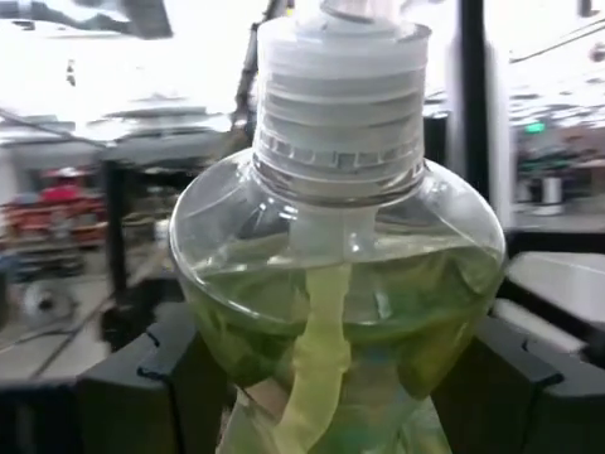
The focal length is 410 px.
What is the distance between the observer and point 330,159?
0.066m

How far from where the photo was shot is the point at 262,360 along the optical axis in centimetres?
7.0

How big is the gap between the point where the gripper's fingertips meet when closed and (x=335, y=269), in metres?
0.045

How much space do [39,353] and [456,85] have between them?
12.129ft

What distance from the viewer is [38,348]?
326.8cm

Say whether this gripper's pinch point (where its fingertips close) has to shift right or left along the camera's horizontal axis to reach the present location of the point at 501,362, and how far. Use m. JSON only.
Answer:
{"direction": "right", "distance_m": 0.026}

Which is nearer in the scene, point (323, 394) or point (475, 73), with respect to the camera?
point (323, 394)

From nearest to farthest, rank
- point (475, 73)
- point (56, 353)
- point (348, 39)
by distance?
point (348, 39)
point (475, 73)
point (56, 353)

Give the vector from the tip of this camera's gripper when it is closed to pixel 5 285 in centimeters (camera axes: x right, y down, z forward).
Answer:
(-283.9, 54.0, 366.1)

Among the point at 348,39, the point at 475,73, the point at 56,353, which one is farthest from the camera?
the point at 56,353

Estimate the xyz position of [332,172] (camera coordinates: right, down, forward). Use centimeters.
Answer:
(0.5, -0.9, 6.6)

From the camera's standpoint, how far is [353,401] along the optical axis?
2.83 inches

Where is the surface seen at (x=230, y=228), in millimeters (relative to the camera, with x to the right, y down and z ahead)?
(-13, 0, 71)

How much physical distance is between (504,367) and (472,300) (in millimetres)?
12

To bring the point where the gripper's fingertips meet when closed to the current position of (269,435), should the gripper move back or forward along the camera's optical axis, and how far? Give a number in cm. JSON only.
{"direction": "back", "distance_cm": 2.9}

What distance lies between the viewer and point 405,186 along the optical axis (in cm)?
7.0

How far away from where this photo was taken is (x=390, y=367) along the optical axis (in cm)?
6.9

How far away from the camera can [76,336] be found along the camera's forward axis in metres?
3.475

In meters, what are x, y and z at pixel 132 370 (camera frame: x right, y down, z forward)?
(-0.026, 0.022, 0.061)

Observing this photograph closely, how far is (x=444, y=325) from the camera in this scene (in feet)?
0.226

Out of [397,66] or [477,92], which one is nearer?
[397,66]

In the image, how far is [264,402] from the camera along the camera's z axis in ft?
0.251

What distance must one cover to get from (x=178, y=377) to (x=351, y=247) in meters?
0.034

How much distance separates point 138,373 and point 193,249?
0.072 feet

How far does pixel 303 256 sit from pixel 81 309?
4.562 meters

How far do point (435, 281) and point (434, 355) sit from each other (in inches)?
0.54
